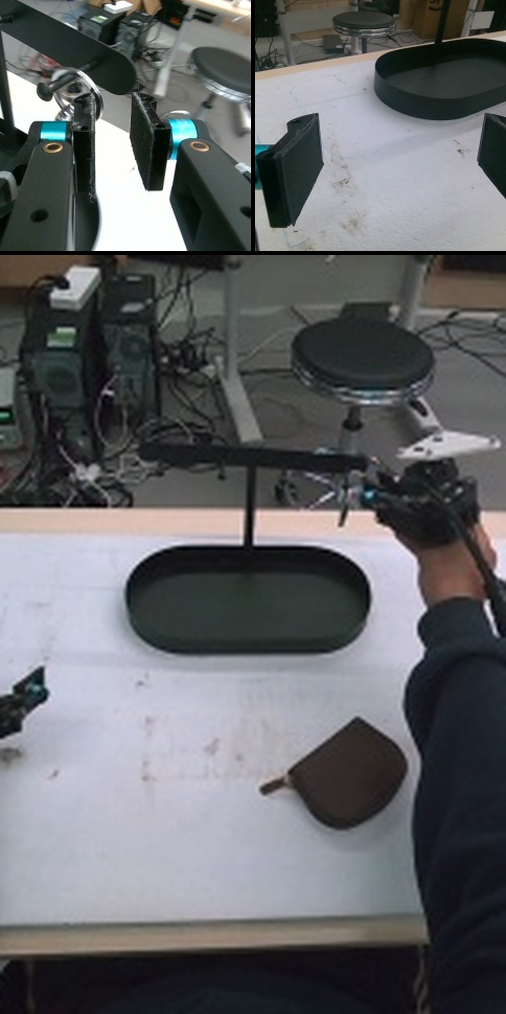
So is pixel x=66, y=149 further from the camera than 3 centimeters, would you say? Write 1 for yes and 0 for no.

1

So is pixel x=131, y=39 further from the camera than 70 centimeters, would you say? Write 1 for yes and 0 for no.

1

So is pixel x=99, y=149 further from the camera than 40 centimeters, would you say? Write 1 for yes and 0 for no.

0

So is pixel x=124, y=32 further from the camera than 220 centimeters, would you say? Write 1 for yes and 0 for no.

0

